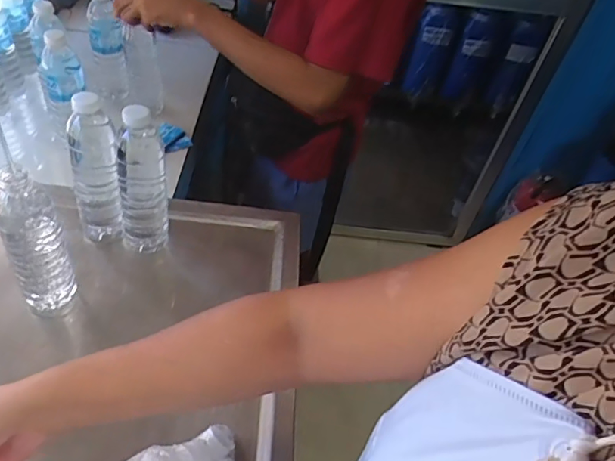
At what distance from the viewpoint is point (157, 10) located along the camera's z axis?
2.557ft

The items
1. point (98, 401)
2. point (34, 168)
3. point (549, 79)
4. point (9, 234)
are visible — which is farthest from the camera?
point (549, 79)

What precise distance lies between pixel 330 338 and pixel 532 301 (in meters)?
0.163

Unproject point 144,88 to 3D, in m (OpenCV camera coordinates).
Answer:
(-0.309, -0.271, 0.933)

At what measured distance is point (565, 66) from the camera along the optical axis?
5.144 feet

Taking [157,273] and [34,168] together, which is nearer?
[157,273]

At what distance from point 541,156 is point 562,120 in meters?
0.141

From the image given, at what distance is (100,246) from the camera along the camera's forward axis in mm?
673

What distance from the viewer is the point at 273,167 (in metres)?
1.032

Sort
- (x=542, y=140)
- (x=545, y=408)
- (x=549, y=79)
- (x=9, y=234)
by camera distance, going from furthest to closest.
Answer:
(x=542, y=140)
(x=549, y=79)
(x=9, y=234)
(x=545, y=408)

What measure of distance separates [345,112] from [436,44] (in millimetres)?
2035

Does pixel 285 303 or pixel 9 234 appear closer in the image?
pixel 285 303

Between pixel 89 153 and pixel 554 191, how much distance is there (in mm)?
1557

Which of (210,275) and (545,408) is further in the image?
(210,275)

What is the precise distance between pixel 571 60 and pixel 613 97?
24.7 centimetres

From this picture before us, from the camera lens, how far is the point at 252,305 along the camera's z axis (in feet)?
1.335

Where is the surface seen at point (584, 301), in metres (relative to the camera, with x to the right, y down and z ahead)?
(0.127, 0.033, 0.242)

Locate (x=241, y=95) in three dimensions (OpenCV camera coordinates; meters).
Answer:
(-0.127, -0.259, 0.957)

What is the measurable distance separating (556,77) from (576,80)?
6.7 centimetres

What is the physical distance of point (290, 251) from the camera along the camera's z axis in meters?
0.720

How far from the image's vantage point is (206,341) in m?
0.395

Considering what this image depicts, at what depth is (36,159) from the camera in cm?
102.3

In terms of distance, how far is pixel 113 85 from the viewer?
3.241ft
